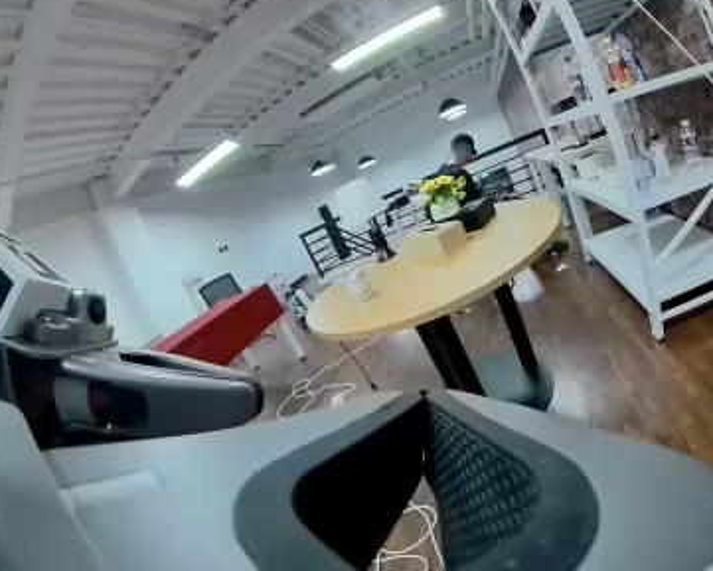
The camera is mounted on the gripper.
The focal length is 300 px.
Q1. Is point column 222, row 346 more distant from the camera than 5 m?
A. Yes
B. No
A1. B

Q2. Is point column 283, row 253 more distant from the camera than 9 m?
A. No
B. Yes
A2. A

Q3. Is point column 492, row 123 more distant from the camera than 9 m?
A. No
B. Yes
A3. A

Q4. Is point column 597, row 36 more distant from the camera than 2.2 m?
A. No
B. Yes
A4. A

Q5. Is point column 415, row 516 more distant from the camera than 0.36 m?
A. Yes
B. No
A5. A

Q6. Is point column 599, row 332 more distant from the camera than 2 m?
A. Yes
B. No
A6. B

